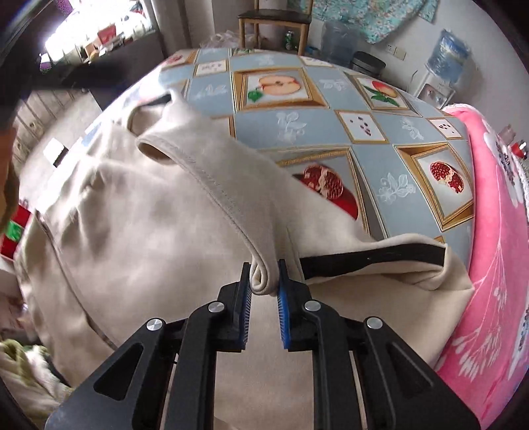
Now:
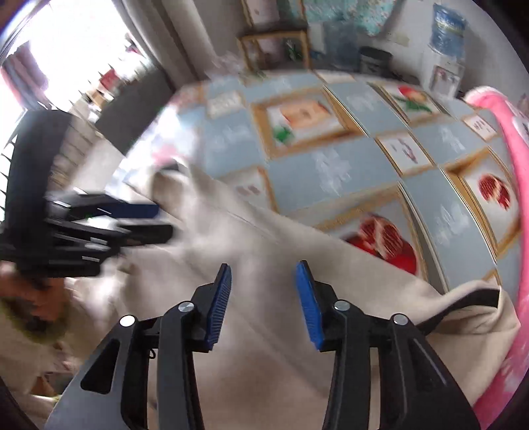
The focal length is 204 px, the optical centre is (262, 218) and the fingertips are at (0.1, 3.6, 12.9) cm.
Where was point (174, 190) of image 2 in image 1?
[150, 123]
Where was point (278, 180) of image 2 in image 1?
[242, 125]
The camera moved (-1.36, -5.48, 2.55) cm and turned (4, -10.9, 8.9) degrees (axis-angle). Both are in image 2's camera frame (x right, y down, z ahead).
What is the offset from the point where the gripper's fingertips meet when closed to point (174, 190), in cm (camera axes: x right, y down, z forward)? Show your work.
In image 1: (150, 123)
Lens distortion: too large to triangulate
Depth by eye ≈ 23.5 cm
Right of the camera ≈ -11.0 cm
Down from the camera ≈ -3.5 cm
Offset = (right, down, depth) - fingertips = (-11.0, -3.5, 23.5) - (0.1, 3.6, 12.9) = (-11.1, -7.1, 10.6) cm
Between the fingers? no
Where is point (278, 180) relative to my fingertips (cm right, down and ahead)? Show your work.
In image 1: (242, 125)
Lens distortion: too large to triangulate
Depth by eye ≈ 21.9 cm
Right of the camera = (x - centre x) · depth / focal length = (278 - 262) · 21.9 / 204 = 1.7 cm
Down from the camera = (y - centre y) · depth / focal length = (180 - 218) · 21.9 / 204 = -4.1 cm
Offset = (right, down, depth) - fingertips = (1.7, -4.1, 21.9) - (0.1, 3.6, 12.9) = (1.6, -7.7, 9.0) cm
Between the fingers? no
